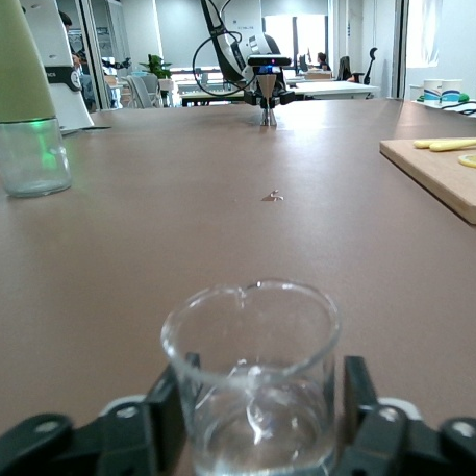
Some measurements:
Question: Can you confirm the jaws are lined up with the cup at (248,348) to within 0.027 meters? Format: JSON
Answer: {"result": true}

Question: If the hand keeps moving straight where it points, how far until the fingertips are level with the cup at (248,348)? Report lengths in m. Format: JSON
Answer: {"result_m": 0.013}

